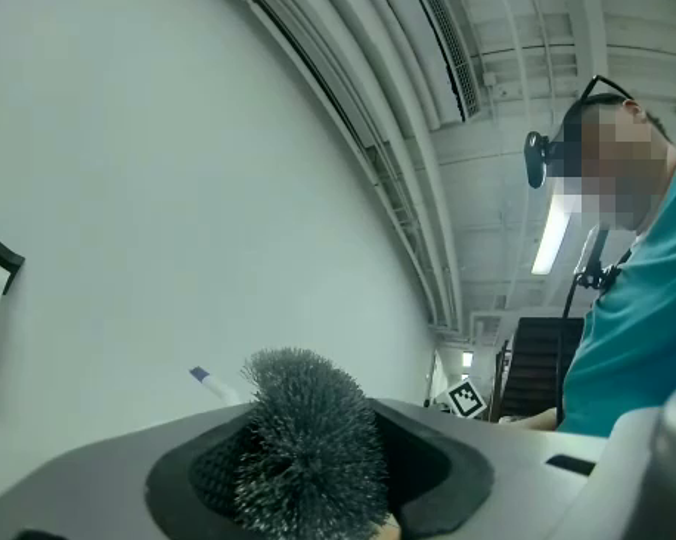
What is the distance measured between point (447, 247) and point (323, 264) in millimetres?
1369

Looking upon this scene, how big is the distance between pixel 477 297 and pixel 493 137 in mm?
2181

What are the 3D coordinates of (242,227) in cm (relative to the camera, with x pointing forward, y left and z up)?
(77.1, 34.6, 16.0)

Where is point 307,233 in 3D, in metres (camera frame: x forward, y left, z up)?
(1.076, 0.146, 0.178)

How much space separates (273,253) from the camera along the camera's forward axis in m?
0.890

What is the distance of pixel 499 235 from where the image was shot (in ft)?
6.647

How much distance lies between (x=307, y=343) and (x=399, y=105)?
1.472 metres

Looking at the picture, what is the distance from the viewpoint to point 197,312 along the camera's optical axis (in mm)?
601

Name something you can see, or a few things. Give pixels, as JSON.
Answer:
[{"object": "toilet brush", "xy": [309, 456]}]

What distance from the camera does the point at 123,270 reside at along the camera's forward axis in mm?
433

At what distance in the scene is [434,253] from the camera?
2070 mm

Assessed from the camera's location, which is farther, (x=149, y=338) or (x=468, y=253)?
(x=468, y=253)

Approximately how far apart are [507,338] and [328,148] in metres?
4.241

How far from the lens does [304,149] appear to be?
43.26 inches

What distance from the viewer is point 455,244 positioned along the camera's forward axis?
2323 mm

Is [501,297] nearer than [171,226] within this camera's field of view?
No

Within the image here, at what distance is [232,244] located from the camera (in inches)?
28.70
